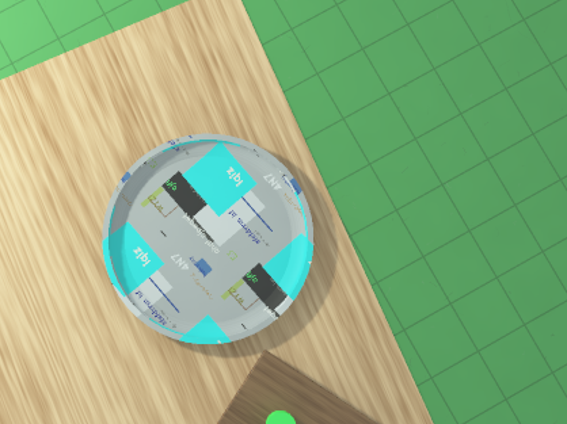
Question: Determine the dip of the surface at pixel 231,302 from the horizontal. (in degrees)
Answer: 0 degrees

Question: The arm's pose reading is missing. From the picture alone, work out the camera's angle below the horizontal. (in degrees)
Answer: 83 degrees

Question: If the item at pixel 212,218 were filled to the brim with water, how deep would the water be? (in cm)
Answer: 0.8 centimeters

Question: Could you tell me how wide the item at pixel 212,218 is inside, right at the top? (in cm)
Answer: 13.1 centimeters

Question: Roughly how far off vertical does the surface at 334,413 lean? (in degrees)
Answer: 90 degrees

